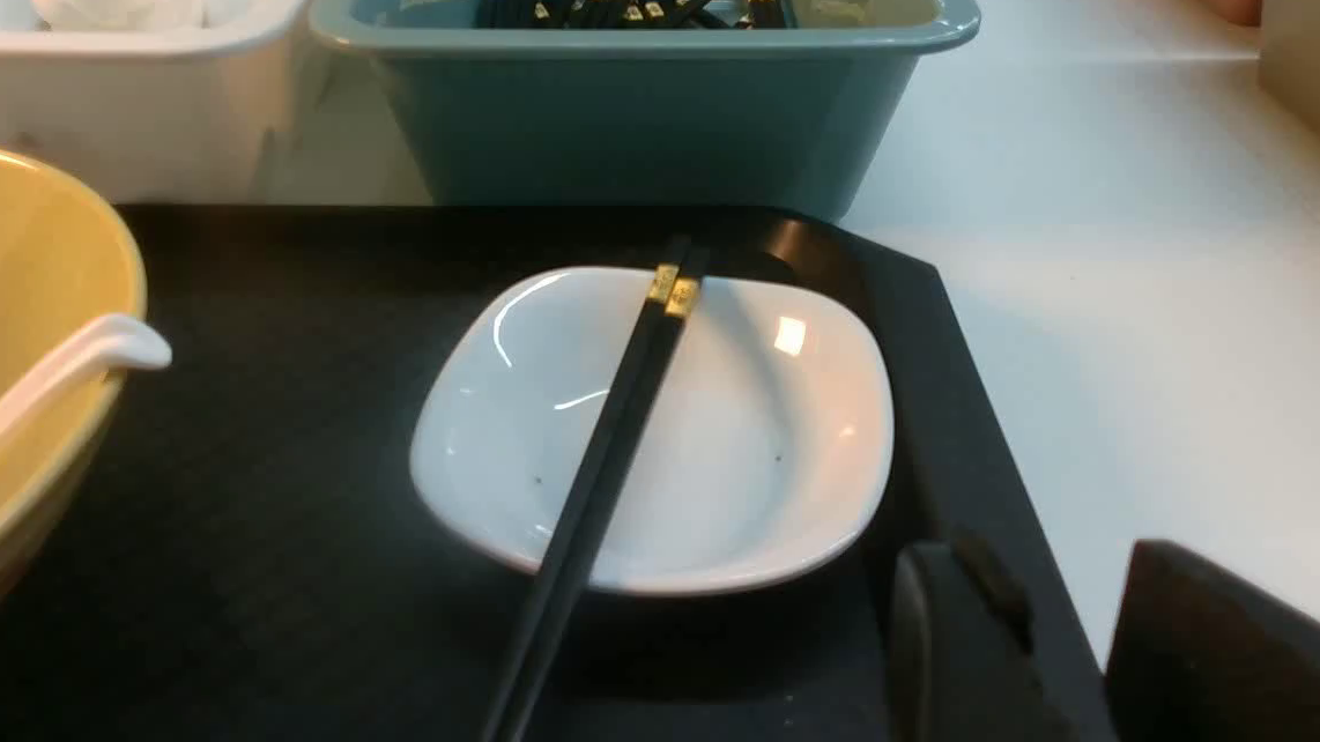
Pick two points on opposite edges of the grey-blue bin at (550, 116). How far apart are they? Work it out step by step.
Physical size ≈ 18.0 cm
Edge pixels: (373, 65), (914, 65)
Size in the image = 914 − 373 = 541 px
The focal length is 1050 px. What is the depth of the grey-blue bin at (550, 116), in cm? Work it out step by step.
Distance = focal length × physical size ÷ size in the image = 1050 × 18.0 ÷ 541 = 34.9 cm
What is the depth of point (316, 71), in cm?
44.9
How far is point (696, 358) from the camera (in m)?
0.322
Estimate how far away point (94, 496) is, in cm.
30.2
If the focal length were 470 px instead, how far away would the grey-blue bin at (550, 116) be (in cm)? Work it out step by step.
Distance = focal length × physical size ÷ size in the image = 470 × 18.0 ÷ 541 = 15.6 cm
